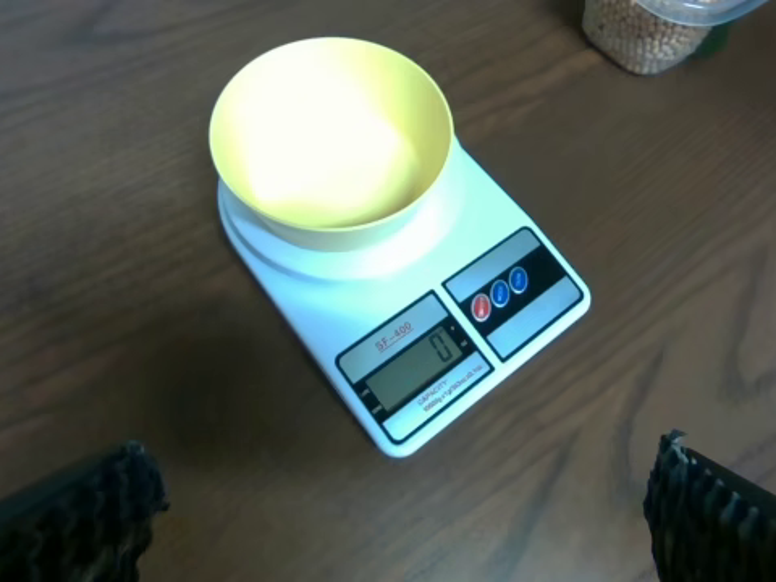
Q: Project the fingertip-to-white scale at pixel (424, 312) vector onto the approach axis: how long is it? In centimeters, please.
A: Around 18.3 centimetres forward.
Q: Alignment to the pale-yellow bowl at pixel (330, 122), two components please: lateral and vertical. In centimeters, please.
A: The offset is 4.5 centimetres left and 2.6 centimetres up.
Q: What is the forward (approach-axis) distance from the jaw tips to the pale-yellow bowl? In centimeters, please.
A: Around 24.7 centimetres to go.
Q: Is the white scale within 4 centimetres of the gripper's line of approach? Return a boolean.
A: False
